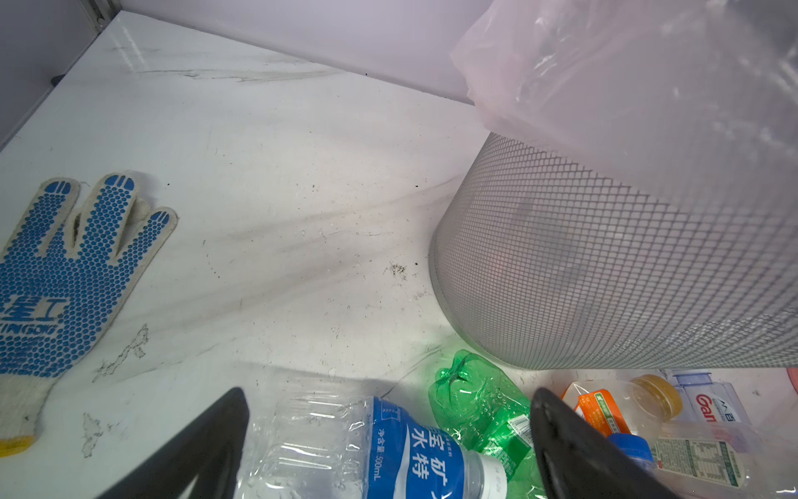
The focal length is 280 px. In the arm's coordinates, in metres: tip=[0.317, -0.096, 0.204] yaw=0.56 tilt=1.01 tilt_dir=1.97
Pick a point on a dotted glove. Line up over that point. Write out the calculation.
Dotted glove: at (73, 265)
Where the gripper would land: (339, 415)
Gap right in the image ≈ -0.241 m
Gap up in the image ≈ 0.107 m
Image right, in the arm's axes = (cos(yaw), sin(yaw)) = (cos(0.56), sin(0.56)) = (0.847, 0.531)
Image up, in the arm's axes = (-sin(yaw), cos(yaw)) = (-0.531, 0.847)
Move = gap right × image right + gap up × image up = -0.241 × (0.847, 0.531) + 0.107 × (-0.531, 0.847) = (-0.261, -0.037) m
New position = tip + move = (0.317, -0.096) + (-0.261, -0.037) = (0.056, -0.133) m
Length of the move = √((-0.261)² + (-0.037)²) = 0.264 m
Lined up before the move (within 0.02 m)? 0.264 ≥ 0.02, so no
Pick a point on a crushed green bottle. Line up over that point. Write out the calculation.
Crushed green bottle: at (480, 406)
Where the gripper would land: (339, 415)
Gap right in the image ≈ 0.120 m
Gap up in the image ≈ 0.005 m
Image right, in the arm's axes = (cos(yaw), sin(yaw)) = (cos(0.56), sin(0.56)) = (0.847, 0.531)
Image up, in the arm's axes = (-sin(yaw), cos(yaw)) = (-0.531, 0.847)
Move = gap right × image right + gap up × image up = 0.120 × (0.847, 0.531) + 0.005 × (-0.531, 0.847) = (0.099, 0.068) m
New position = tip + move = (0.317, -0.096) + (0.099, 0.068) = (0.416, -0.028) m
Length of the move = √(0.099² + 0.068²) = 0.120 m
Lined up before the move (within 0.02 m)? 0.120 ≥ 0.02, so no
